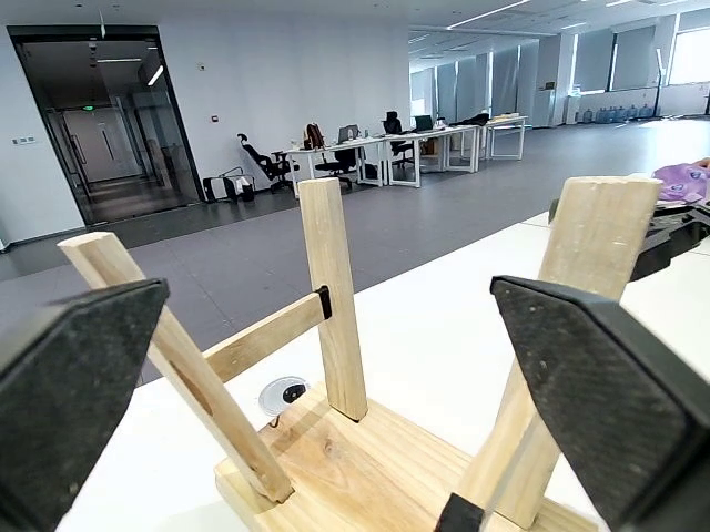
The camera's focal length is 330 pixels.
### I need to know: is pixel column 413, row 482 nearer the camera than pixel column 569, row 262 is?
A. Yes
B. No
B

### Can you tell how far pixel column 658, row 474 is from the camera?
A. 0.05 m
B. 0.07 m
C. 0.11 m
A

### camera-to-pixel column 306, row 448 minus camera-to-pixel column 631, row 201?
A. 0.23 m
B. 0.08 m
C. 0.13 m
C

